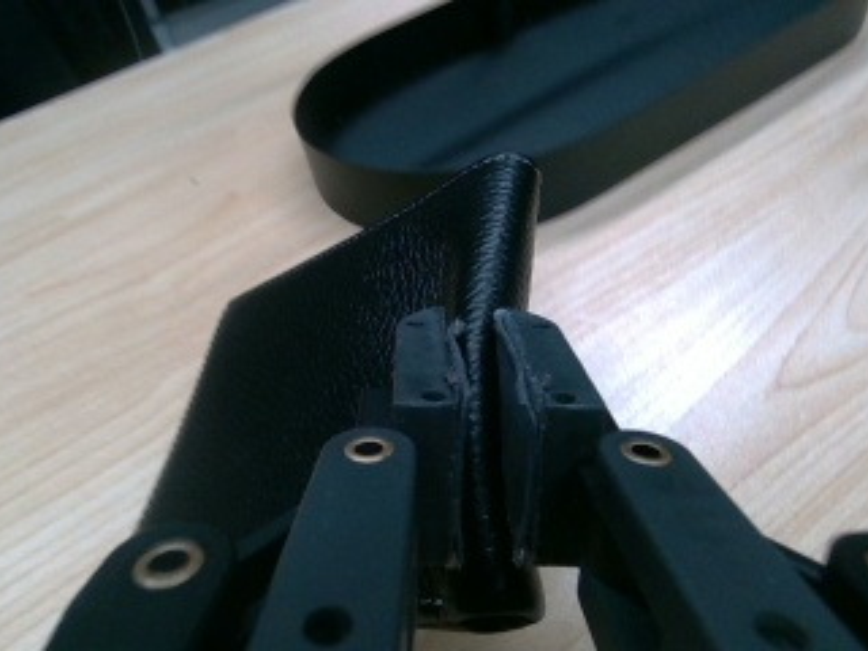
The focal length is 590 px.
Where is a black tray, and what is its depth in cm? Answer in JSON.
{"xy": [581, 85], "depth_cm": 28.4}
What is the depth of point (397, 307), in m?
0.150
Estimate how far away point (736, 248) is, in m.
0.194
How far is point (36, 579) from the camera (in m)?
0.158
